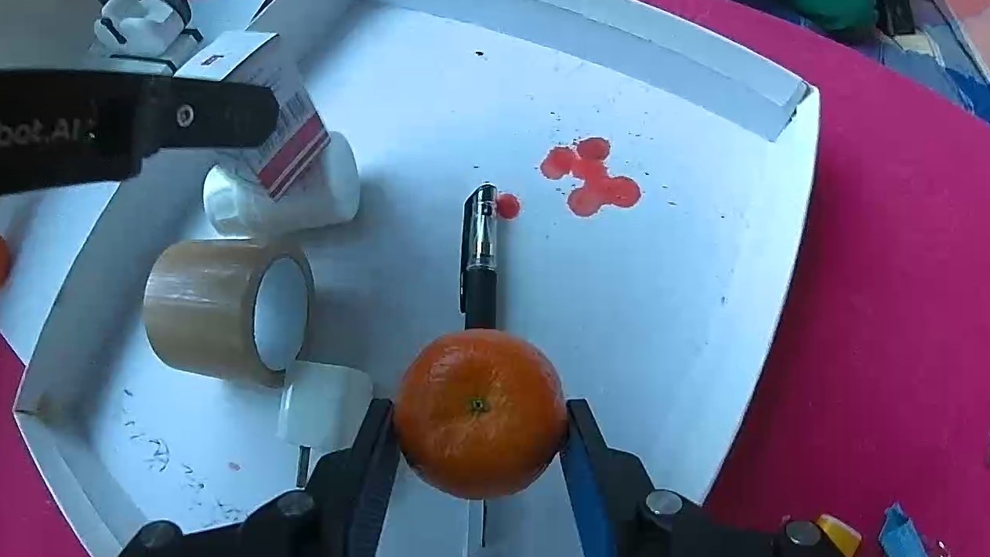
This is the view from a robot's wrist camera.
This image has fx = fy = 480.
More than 90 millimetres wide: is that true of the orange near (480, 407)?
Options: No | Yes
Answer: No
Which is nearer to the camera, would you say: the white bottle or the orange near (480, 407)?
Options: the orange | the white bottle
Answer: the orange
